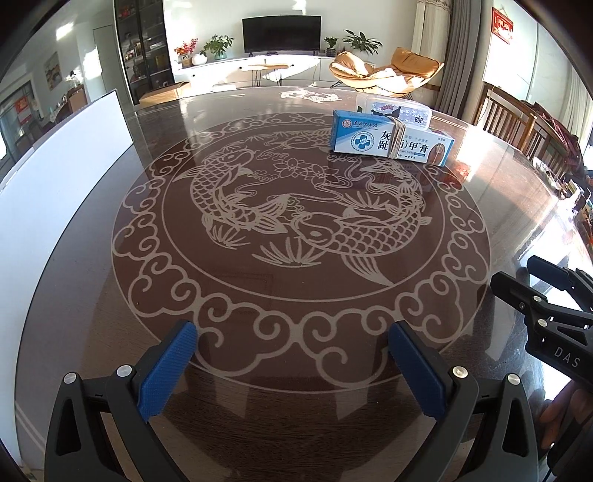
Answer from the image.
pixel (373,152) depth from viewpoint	20.8 cm
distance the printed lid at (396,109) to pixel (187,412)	31.0 cm
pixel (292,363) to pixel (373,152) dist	20.9 cm
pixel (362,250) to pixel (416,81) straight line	192.1 cm
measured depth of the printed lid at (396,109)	19.1 cm
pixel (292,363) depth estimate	10.5 cm
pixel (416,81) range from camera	116.6 cm
